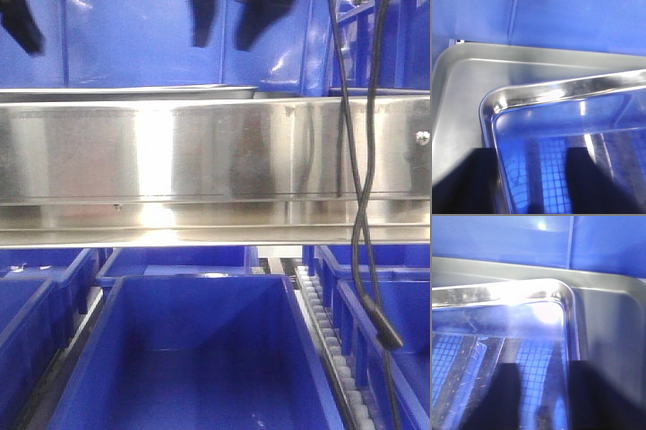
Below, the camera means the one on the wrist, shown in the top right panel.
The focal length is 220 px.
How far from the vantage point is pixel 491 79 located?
9.62 inches

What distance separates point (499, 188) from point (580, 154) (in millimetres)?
117

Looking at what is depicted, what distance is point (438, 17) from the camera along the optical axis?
0.227 m

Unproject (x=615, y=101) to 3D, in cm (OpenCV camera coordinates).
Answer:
(9.0, -0.7, 26.7)

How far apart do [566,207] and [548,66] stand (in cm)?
15.7

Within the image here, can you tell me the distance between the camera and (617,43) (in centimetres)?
28.4

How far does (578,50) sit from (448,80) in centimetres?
16.3

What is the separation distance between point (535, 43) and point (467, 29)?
80 mm

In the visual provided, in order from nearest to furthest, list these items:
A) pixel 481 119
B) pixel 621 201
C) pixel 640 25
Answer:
pixel 621 201 → pixel 481 119 → pixel 640 25

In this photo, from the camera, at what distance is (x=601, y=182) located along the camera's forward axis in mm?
85

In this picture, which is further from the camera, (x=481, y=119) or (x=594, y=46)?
(x=594, y=46)

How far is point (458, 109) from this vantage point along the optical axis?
21.9cm

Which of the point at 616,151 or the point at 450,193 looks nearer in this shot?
the point at 450,193

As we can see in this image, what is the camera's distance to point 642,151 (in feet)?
0.803

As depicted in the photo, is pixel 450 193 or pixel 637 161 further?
pixel 637 161

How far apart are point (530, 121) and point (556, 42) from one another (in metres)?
0.104

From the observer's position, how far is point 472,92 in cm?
23.1

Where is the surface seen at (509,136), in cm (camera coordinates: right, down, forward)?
(-3.1, 3.1, 23.0)

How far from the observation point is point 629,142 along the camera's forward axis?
0.247m

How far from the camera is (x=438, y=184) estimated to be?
7.8 cm

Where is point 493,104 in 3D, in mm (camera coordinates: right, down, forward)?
(-46, -2, 223)

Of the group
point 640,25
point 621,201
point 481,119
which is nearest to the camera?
point 621,201
